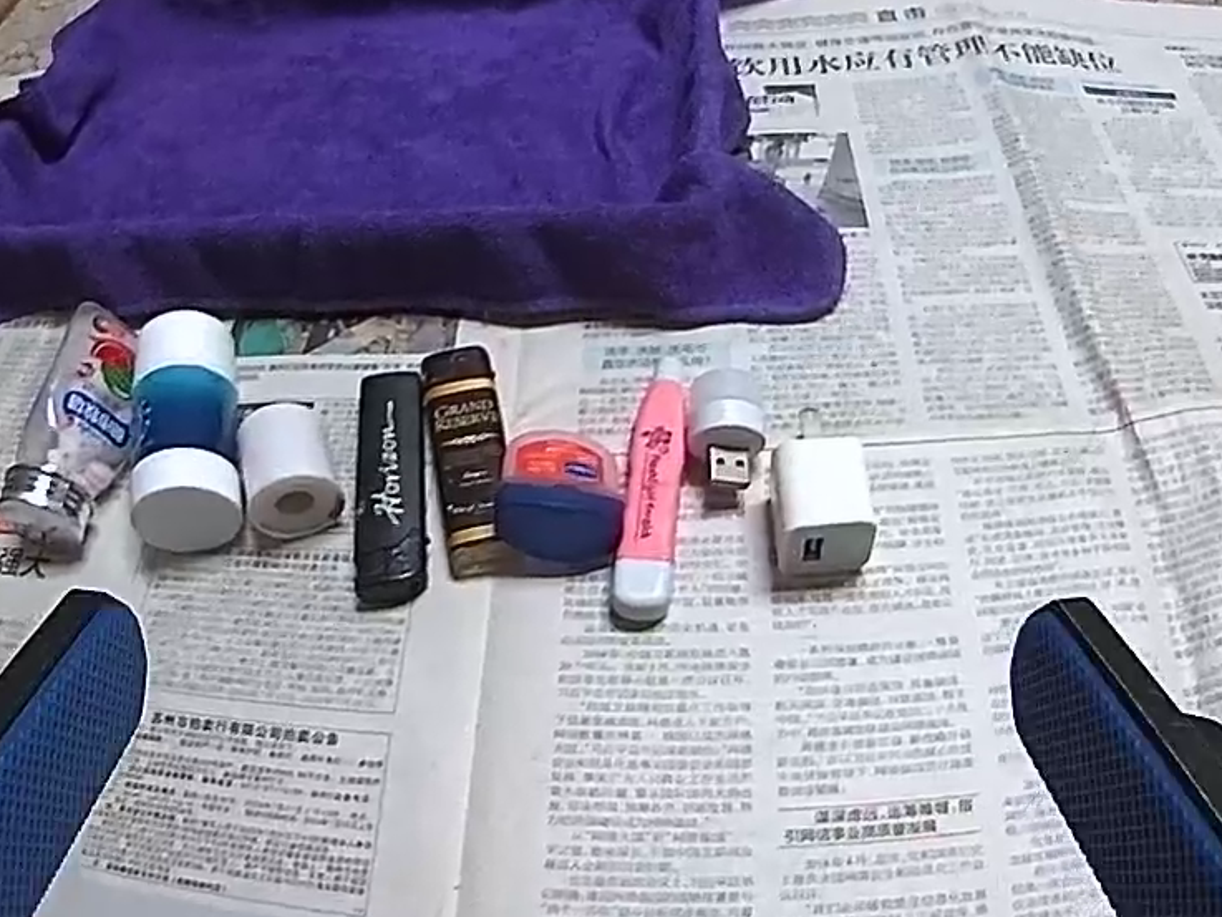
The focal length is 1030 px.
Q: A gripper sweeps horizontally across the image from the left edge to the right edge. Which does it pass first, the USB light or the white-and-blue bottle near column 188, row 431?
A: the white-and-blue bottle
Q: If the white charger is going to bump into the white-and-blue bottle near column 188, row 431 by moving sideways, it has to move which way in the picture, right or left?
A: left
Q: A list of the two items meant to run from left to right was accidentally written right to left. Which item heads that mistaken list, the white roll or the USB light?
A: the USB light
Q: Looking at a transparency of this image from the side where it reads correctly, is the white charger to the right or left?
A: right
